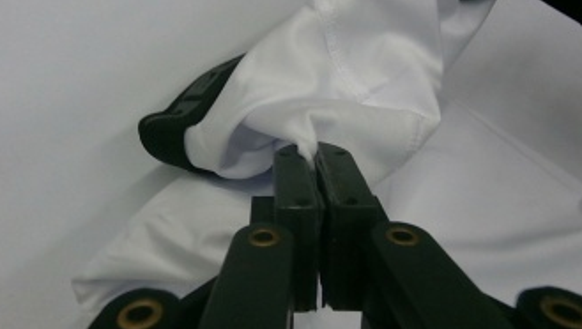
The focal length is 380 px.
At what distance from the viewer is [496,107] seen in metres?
0.269

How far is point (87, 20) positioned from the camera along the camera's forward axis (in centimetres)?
21.5

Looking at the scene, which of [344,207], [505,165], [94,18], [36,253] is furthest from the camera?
[505,165]

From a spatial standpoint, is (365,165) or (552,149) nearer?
(365,165)

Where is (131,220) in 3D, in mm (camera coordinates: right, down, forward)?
(-69, 24, 165)

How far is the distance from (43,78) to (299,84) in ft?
0.496

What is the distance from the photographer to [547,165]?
252 mm

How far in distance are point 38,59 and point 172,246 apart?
131 millimetres

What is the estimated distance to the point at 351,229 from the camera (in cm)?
7.7

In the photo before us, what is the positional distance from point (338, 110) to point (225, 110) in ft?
0.117

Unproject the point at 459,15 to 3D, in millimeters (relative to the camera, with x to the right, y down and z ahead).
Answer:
(76, -68, 172)

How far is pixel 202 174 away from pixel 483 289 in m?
0.150

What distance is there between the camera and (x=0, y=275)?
0.469 ft

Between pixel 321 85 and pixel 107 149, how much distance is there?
0.380ft

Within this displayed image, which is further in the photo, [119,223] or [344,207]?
[119,223]

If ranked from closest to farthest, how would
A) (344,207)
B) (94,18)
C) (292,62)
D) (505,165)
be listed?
(344,207), (292,62), (94,18), (505,165)

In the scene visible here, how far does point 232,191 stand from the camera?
0.169 metres

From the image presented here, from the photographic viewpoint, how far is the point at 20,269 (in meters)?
0.146

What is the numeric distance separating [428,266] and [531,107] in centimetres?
26.7

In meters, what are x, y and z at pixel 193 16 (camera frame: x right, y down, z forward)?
(-0.062, -0.095, 0.239)

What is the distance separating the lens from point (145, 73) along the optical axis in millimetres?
207

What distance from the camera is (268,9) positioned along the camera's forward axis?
0.260 m

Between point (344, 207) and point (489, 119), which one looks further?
point (489, 119)
